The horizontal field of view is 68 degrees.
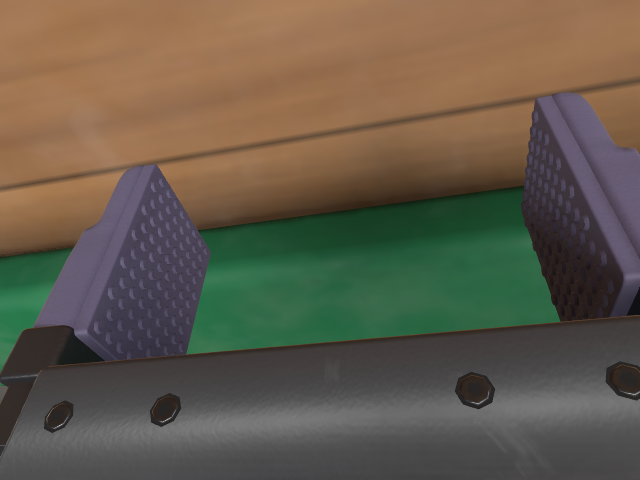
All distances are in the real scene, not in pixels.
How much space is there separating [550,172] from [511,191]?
0.146 metres

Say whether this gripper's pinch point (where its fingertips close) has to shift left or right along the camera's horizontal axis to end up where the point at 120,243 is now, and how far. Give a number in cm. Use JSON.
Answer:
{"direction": "left", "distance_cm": 5.2}

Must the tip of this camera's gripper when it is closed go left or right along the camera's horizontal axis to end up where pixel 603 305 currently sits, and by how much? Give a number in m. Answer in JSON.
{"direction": "right", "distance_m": 0.042}

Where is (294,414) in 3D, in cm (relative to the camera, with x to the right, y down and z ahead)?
(-0.3, 2.3, 6.3)

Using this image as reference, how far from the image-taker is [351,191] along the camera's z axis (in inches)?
10.16

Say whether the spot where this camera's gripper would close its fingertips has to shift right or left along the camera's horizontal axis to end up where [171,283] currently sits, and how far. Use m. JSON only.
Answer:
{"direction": "left", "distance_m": 0.047}

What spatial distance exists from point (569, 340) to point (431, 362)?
0.059 feet

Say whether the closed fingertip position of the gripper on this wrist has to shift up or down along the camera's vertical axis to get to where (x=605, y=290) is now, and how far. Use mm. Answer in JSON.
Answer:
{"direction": "down", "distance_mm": 23}

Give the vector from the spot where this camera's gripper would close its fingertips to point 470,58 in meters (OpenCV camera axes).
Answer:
(0.057, -0.062, 0.068)

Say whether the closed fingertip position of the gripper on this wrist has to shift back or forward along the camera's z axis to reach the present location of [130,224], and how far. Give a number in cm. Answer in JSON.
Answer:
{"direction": "back", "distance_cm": 2.0}

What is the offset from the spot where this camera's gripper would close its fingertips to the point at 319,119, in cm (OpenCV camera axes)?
(-0.7, -4.3, 9.4)

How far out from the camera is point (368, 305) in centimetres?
26.1

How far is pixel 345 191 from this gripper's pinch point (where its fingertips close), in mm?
129

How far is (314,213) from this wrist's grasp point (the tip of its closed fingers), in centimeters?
14.2

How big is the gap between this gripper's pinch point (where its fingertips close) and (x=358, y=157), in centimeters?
11.4

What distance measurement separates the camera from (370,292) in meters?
0.252

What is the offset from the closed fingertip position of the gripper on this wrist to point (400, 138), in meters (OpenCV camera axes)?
(0.033, -0.035, 0.100)

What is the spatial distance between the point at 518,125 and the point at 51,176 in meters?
0.244

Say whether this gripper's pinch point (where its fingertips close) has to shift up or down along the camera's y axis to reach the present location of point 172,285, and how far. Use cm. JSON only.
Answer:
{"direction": "down", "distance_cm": 2.7}

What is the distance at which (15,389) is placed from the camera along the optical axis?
8.6 cm
